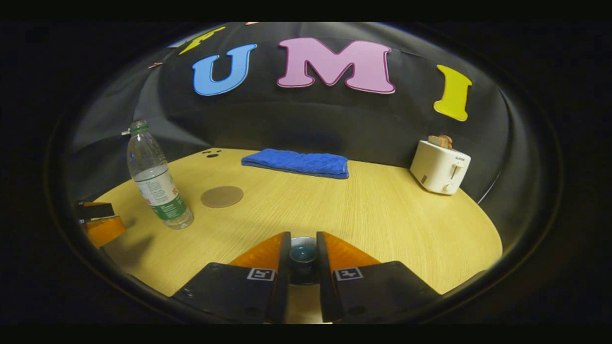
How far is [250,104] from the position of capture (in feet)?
1.494

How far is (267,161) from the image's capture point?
1.433 feet

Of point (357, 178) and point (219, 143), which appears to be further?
point (219, 143)

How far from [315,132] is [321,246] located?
17.07 inches

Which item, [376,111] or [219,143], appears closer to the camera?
[376,111]

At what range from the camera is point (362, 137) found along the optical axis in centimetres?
45.3

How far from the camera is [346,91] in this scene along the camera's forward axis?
1.192 feet

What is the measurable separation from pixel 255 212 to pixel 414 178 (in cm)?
51.6

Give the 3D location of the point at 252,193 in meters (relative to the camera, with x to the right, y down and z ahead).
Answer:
(-0.114, 0.051, 0.300)

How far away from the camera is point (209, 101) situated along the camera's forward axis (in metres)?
0.461

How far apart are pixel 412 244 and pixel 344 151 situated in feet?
1.311

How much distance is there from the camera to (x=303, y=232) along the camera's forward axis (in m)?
0.205

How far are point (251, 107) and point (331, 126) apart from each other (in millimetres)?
293

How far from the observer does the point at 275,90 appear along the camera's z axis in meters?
0.407

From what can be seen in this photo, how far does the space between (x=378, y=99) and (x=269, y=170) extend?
41.2 cm

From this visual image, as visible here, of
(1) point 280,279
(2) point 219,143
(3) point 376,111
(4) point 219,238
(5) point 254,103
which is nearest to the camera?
(1) point 280,279

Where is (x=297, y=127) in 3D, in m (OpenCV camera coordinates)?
(-0.027, -0.172, 0.483)

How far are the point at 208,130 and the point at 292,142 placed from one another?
43.5 centimetres

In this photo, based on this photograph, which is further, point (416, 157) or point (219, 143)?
point (219, 143)

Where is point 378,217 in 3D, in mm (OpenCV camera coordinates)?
(137, 93, 243)

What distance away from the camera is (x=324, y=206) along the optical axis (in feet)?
0.906

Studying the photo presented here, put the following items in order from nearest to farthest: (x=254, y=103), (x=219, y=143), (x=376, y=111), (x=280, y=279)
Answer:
1. (x=280, y=279)
2. (x=376, y=111)
3. (x=254, y=103)
4. (x=219, y=143)

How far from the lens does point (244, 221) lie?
21.5cm
